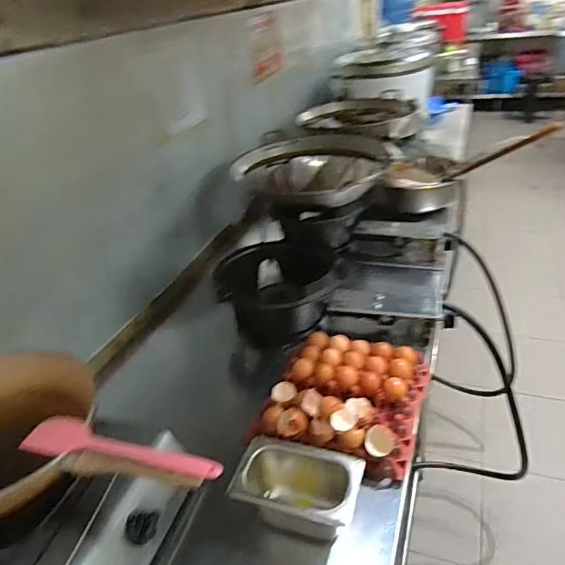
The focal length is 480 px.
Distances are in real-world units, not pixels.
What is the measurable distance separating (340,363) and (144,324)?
539 mm

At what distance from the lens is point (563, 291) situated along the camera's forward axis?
251.6cm

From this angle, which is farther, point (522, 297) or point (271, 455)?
point (522, 297)

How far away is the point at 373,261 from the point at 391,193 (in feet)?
1.014

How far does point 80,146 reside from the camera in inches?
40.83

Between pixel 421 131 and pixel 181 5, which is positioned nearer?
pixel 181 5

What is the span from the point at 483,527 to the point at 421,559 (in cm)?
28.6

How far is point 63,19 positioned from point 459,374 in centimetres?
176.2

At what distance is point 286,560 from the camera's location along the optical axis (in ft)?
2.299

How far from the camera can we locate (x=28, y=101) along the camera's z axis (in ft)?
2.978

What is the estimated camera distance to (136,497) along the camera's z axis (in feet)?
2.249

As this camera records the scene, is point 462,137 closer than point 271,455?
No

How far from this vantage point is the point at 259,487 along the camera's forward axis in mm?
758

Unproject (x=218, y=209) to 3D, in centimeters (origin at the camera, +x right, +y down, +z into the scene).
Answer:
(-20.3, -23.2, 151.6)

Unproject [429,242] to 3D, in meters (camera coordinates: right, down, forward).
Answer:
(0.418, -0.115, 1.360)

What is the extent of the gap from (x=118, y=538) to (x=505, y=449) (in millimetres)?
1588

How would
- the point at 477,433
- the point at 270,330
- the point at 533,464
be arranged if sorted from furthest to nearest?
the point at 477,433 → the point at 533,464 → the point at 270,330

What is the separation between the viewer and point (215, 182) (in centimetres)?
149.1

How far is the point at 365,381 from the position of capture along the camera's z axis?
2.963 feet

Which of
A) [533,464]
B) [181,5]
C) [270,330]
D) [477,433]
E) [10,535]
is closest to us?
[10,535]

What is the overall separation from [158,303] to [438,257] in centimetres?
78.1

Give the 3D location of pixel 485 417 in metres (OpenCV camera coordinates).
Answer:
(0.780, 0.518, 1.838)

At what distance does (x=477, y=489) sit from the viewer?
163.5cm
